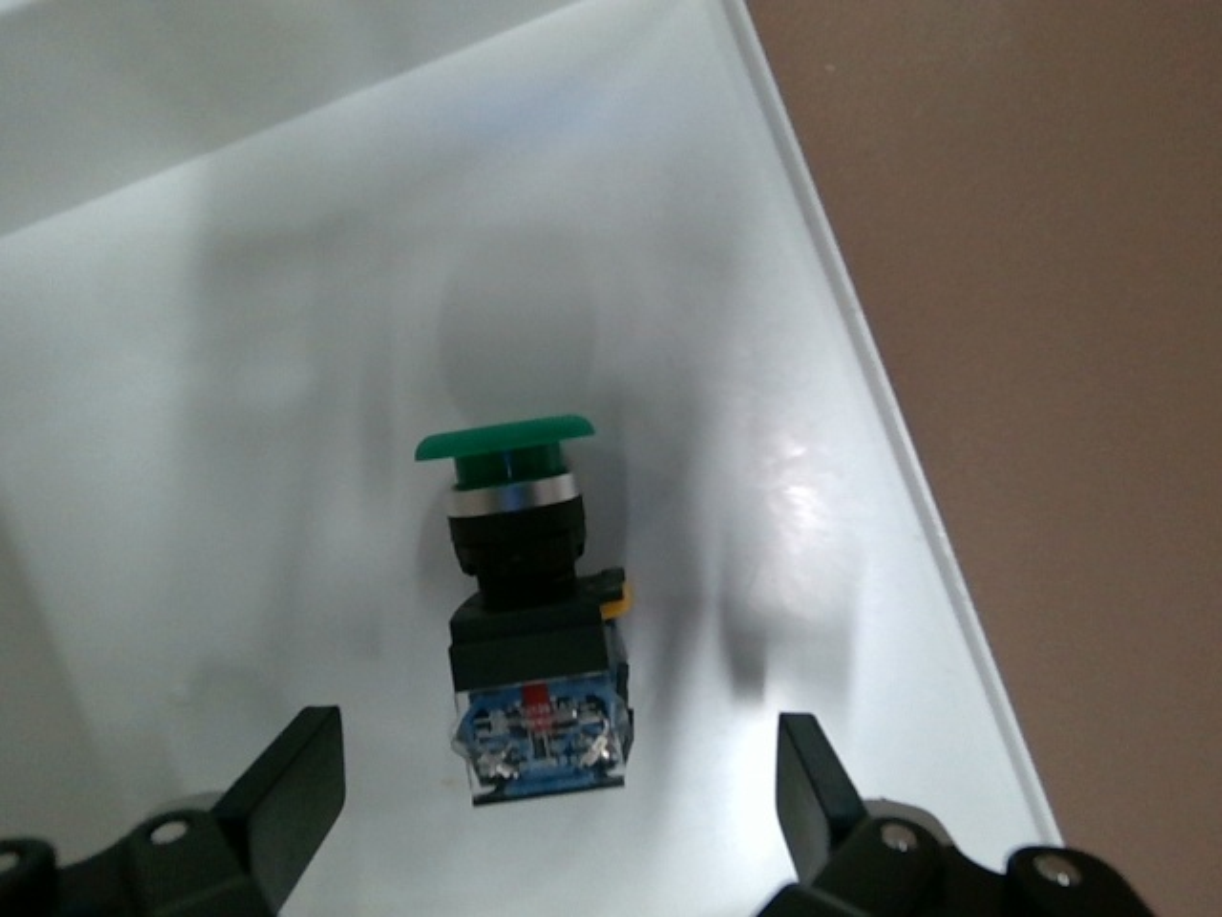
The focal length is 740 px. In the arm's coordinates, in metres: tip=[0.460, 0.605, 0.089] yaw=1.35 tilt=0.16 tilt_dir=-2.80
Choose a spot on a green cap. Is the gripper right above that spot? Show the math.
Green cap: at (506, 453)
Where the gripper would land: (567, 730)
Offset right in the picture ≈ -0.010 m
Offset up in the picture ≈ 0.061 m
Picture right, in the arm's axes = (cos(yaw), sin(yaw)) = (cos(1.35), sin(1.35)) = (0.219, 0.976)
Picture up, in the arm's axes = (-sin(yaw), cos(yaw)) = (-0.976, 0.219)
Move = offset right * picture right + offset up * picture up = -0.010 * (0.219, 0.976) + 0.061 * (-0.976, 0.219) = (-0.062, 0.004) m
New position = tip + move = (0.460, 0.605) + (-0.062, 0.004) = (0.398, 0.609) m
Length of the move = sqrt((-0.062)^2 + 0.004^2) = 0.062 m
Lined up (within 0.02 m)? 0.062 >= 0.02, so no
